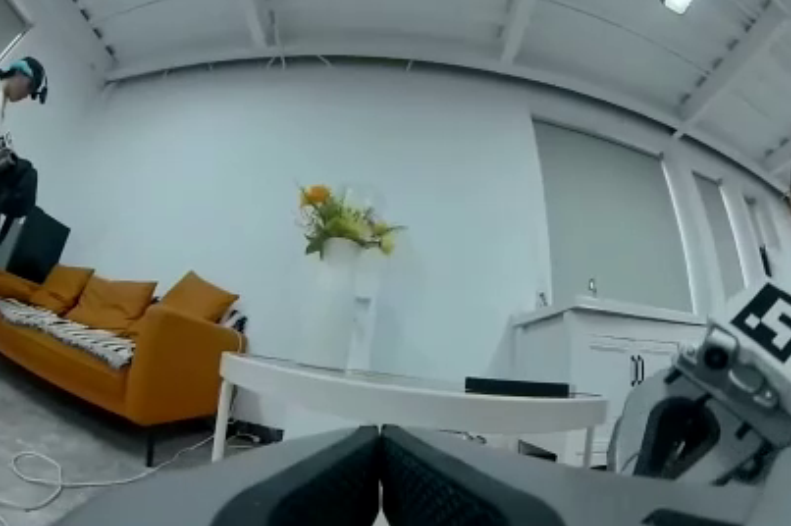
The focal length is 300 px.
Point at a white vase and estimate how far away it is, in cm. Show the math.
Pixel: (334, 275)
Edge pixels: (308, 299), (355, 305)
Apparent size = √((355 - 308)² + (305 - 299)²) = 47 px
Physical size ≈ 8.5 cm
Distance from the camera = focal length × physical size / apparent size = 300 × 8.5 / 47 = 54.3 cm
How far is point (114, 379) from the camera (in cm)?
75.3
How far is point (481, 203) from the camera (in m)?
1.712
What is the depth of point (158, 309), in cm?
84.8
